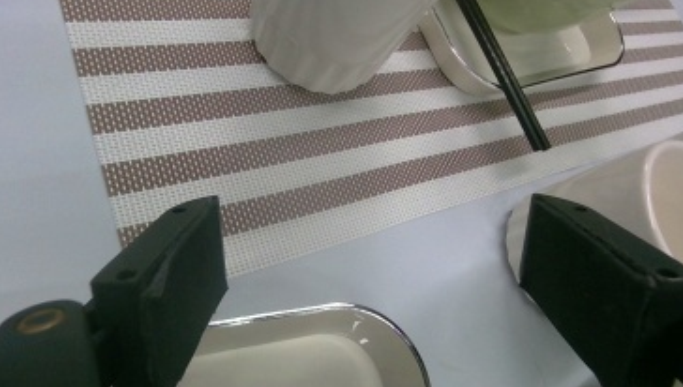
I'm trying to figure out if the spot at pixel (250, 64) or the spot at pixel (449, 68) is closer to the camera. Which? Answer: The spot at pixel (250, 64) is the nearer one.
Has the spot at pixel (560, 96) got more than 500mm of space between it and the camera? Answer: no
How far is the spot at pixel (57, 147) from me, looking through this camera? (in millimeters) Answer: 131mm.
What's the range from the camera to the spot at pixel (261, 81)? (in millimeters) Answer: Around 169mm.
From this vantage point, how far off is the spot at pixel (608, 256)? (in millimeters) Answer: Maybe 73mm.
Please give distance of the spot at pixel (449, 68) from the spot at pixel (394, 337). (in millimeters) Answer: That's roughly 137mm.
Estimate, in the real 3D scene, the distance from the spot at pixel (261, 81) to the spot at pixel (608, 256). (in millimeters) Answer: I'd say 138mm.
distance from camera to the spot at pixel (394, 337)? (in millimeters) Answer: I'd estimate 132mm.
